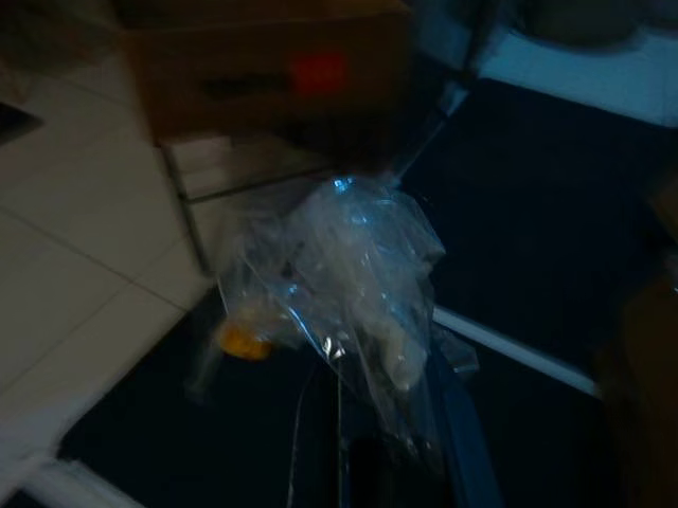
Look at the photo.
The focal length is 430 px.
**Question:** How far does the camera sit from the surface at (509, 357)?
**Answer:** ~35.0 inches

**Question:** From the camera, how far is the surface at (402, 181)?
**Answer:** ~50.2 inches

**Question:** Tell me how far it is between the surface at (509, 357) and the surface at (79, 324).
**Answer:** ~35.9 inches

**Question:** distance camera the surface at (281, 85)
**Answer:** ~27.3 inches

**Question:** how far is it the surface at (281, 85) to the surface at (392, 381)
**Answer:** ~27.3 inches

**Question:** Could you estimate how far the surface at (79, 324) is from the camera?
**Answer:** ~36.2 inches

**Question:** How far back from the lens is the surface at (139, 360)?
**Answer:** ~33.6 inches

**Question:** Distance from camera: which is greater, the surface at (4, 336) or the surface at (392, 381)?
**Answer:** The surface at (4, 336)

